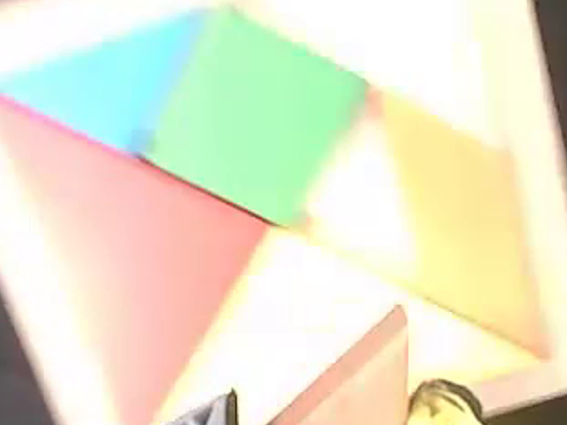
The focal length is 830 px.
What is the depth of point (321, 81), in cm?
17.3
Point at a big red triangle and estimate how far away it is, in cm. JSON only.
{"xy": [150, 250], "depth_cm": 18.6}
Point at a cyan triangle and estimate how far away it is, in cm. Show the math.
Pixel: (106, 90)
Opposite edges: (94, 46), (131, 151)
Span in pixels = sqrt((131 - 94)**2 + (151 - 46)**2) = 111 px
Physical span ~ 2.2 cm
Depth = focal length * physical span / span in pixels = 830 * 2.2 / 111 = 16.5 cm
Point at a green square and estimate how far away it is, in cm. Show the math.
Pixel: (259, 108)
Opposite edges: (217, 194), (292, 43)
Span in pixels = sqrt((292 - 217)**2 + (194 - 43)**2) = 169 px
Physical span ~ 3.5 cm
Depth = focal length * physical span / span in pixels = 830 * 3.5 / 169 = 17.2 cm
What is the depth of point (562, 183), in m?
0.179
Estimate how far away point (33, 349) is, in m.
0.193
